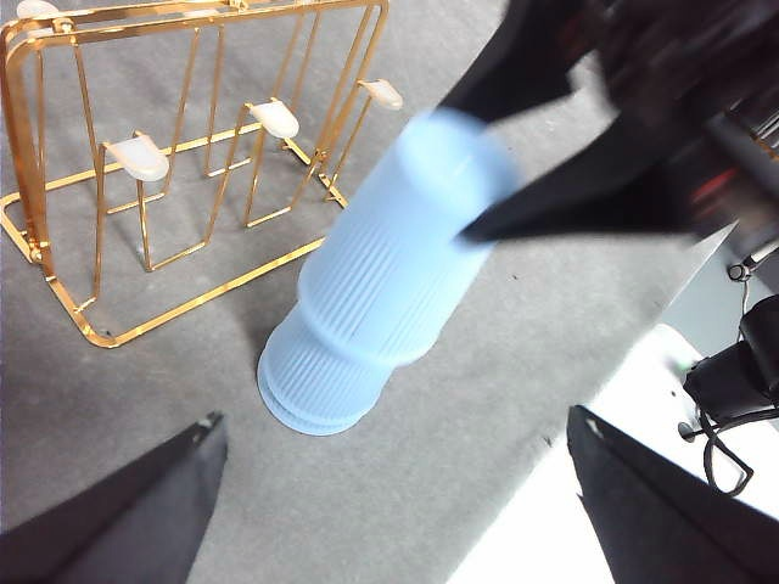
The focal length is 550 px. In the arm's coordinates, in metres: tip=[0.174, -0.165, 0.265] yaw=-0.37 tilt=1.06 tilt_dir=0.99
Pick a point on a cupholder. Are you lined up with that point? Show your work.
Cupholder: pixel (74, 181)
Going straight down, the gripper lands: below the picture
Error right in the picture ~ -0.164 m
Error up in the picture ~ 0.252 m
Picture right, in the arm's axes = (cos(yaw), sin(yaw)) = (cos(-0.37), sin(-0.37)) = (0.932, -0.362)
Picture up, in the arm's axes = (-sin(yaw), cos(yaw)) = (0.362, 0.932)
Move = error right * picture right + error up * picture up = -0.164 * (0.932, -0.362) + 0.252 * (0.362, 0.932) = (-0.062, 0.294) m
Target = tip + move = (0.174, -0.165) + (-0.062, 0.294) = (0.112, 0.129) m
Length of the move = sqrt((-0.062)**2 + 0.294**2) = 0.300 m
Lined up (within 0.02 m)? 0.300 >= 0.02, so no
